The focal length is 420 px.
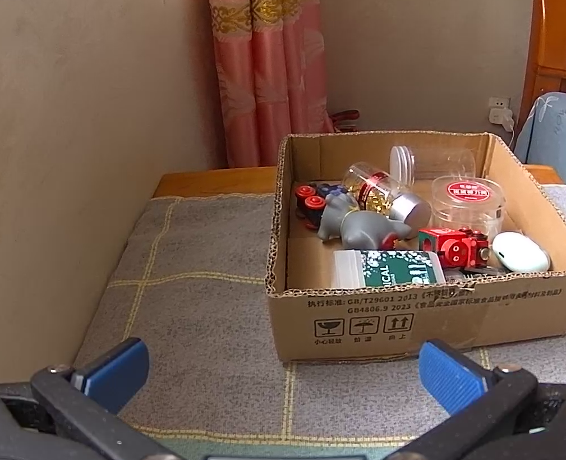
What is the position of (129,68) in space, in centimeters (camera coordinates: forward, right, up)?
(43.9, -17.8, 18.9)

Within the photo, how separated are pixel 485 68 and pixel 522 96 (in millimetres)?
163

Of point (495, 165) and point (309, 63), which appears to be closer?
point (495, 165)

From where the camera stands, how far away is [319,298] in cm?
26.1

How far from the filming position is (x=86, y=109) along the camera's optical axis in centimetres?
35.4

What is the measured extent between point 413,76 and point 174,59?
3.270ft

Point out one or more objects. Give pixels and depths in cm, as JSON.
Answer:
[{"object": "silver cap", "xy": [409, 211], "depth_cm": 36.4}, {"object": "grey toy animal", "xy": [359, 222], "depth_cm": 34.2}, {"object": "pale egg-shaped case", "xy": [521, 253], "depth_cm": 32.2}, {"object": "grey mat", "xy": [188, 259], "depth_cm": 40.9}, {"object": "green-labelled container", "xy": [393, 267], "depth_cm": 30.3}, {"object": "pink curtain", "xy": [267, 35], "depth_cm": 65.2}]

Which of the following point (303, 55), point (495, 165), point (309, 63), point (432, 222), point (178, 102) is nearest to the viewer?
point (432, 222)

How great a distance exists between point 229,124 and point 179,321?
498mm

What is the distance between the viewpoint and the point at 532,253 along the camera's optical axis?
0.317m

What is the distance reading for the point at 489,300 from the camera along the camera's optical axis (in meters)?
0.262

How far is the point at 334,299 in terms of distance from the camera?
0.262 metres

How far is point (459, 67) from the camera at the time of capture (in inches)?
50.44

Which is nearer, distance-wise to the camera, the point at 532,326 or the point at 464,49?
the point at 532,326

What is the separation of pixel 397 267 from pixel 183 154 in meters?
0.439

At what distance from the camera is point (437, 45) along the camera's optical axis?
124.7 centimetres

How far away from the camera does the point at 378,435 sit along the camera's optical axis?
25.6cm

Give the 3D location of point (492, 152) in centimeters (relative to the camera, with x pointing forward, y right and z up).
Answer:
(44.8, 24.9, 9.4)
